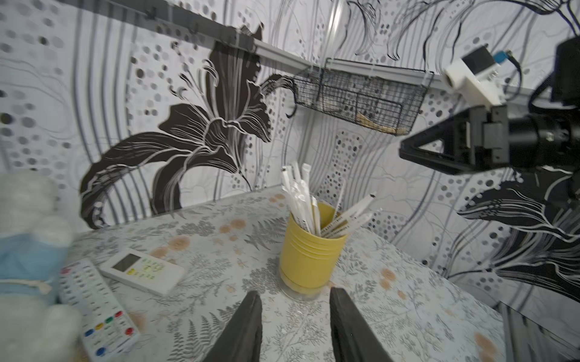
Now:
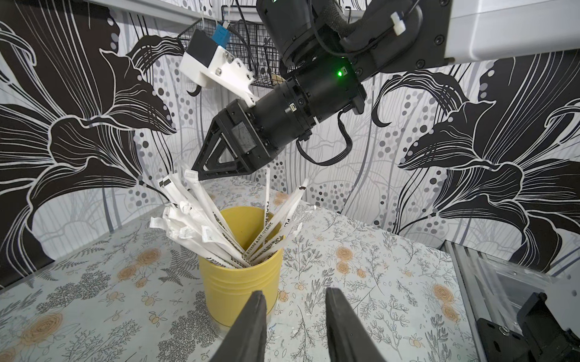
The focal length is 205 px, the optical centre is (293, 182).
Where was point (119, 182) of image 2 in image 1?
[228, 167]
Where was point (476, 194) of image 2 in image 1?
[542, 261]
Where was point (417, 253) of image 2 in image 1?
[464, 301]
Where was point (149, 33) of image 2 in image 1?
[276, 72]
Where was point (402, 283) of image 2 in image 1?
[441, 317]
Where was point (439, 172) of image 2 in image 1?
[501, 228]
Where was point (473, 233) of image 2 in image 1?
[535, 304]
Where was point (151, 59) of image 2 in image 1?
[271, 89]
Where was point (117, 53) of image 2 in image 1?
[255, 83]
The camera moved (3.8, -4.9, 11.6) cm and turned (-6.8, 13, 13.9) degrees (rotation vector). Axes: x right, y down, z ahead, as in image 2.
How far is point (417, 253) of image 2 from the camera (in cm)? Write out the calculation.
In image 1: (464, 301)
Lens distortion: small, but non-square pixels can throw off triangulation
Depth by eye: about 50.4 cm
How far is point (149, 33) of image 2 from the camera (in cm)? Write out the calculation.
In image 1: (276, 72)
Lens distortion: small, but non-square pixels can throw off triangulation
Depth by eye: about 44.1 cm
